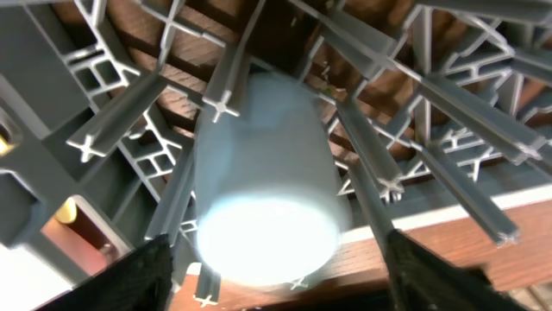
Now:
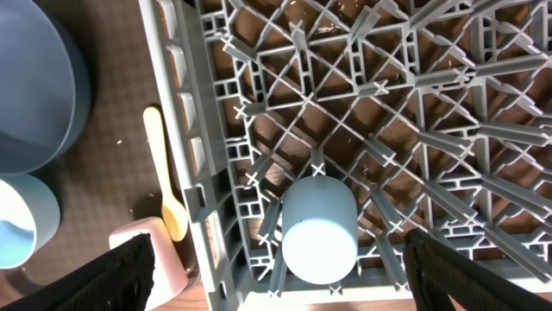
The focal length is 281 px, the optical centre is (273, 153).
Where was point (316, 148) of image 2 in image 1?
[234, 46]
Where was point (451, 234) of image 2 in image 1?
[454, 147]
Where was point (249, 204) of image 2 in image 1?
[152, 157]
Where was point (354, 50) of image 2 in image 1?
out of view
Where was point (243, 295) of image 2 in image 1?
[180, 275]
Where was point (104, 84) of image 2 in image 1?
out of view
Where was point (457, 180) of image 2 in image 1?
[474, 67]
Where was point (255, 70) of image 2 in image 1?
out of view
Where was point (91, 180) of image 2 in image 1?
out of view
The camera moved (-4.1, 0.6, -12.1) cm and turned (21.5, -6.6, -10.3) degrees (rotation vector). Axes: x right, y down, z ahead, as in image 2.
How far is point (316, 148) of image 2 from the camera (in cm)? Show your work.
In image 1: (234, 46)
Lens distortion: small
With the camera's turn undone = (234, 46) rotated by (-21.5, 6.6, 10.3) degrees = (277, 154)
Parallax in x = 277 − 316 = -39 px
Pixels from centre = 277 − 273 = 4 px
Depth = (focal length × move right − pixels from centre × move ahead) ÷ parallax = (281 × (-4.1) − 4 × (-12.1)) ÷ (-39) = (-1152.1 − (-48.4)) ÷ (-39) = -1103.7 ÷ (-39) = 28.3 cm
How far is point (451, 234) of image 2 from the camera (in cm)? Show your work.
In image 1: (454, 147)
Lens distortion: small
With the camera's turn undone = (454, 147) rotated by (-21.5, 6.6, 10.3) degrees = (512, 305)
Parallax in y = 305 − 234 = 71 px
Pixels from centre = 305 − 153 = 152 px
Depth = (focal length × move down − pixels from centre × move ahead) ÷ parallax = (281 × 0.6 − 152 × (-12.1)) ÷ 71 = (168.6 − (-1839.2)) ÷ 71 = 2007.8 ÷ 71 = 28.3 cm
